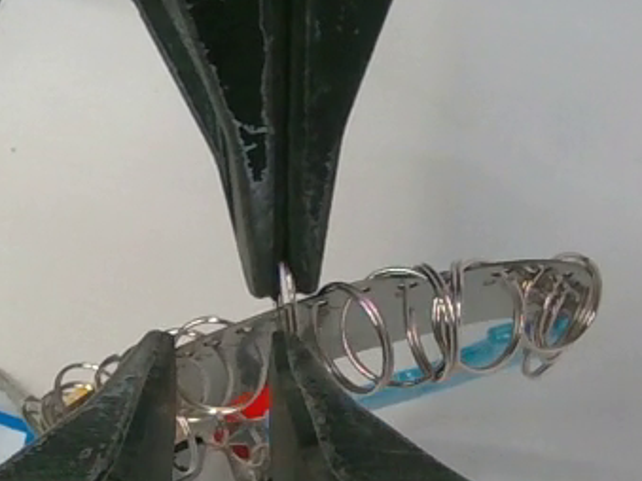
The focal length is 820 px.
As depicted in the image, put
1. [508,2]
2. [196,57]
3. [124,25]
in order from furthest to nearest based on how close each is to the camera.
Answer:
[508,2]
[124,25]
[196,57]

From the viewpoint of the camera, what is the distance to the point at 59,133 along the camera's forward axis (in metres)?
0.350

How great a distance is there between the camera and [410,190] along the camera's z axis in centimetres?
38.0

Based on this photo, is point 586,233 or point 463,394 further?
point 586,233

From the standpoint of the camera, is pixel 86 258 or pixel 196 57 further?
pixel 86 258

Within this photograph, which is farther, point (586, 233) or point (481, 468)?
point (586, 233)

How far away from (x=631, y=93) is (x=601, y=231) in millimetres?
91

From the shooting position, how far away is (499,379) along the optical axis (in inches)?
13.64

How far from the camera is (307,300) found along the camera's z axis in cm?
16.3

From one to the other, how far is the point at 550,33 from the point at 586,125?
0.194 feet

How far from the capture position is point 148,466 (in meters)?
0.095

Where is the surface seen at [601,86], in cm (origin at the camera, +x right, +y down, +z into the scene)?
(14.3, -7.9, 43.9)

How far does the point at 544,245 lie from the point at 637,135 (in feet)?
0.299

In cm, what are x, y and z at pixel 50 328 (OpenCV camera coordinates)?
(-10.6, 3.5, 30.9)

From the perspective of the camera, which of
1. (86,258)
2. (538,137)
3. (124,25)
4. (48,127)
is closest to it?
(86,258)

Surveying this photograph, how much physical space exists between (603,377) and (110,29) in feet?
0.893

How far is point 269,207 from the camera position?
143mm

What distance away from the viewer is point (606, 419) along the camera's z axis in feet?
1.149

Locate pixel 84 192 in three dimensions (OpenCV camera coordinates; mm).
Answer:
(-102, -21, 339)

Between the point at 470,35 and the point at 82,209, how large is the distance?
0.224 metres

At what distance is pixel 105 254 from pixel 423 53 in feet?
0.640

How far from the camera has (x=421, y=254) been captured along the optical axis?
1.200ft

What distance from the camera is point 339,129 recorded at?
13.5 centimetres
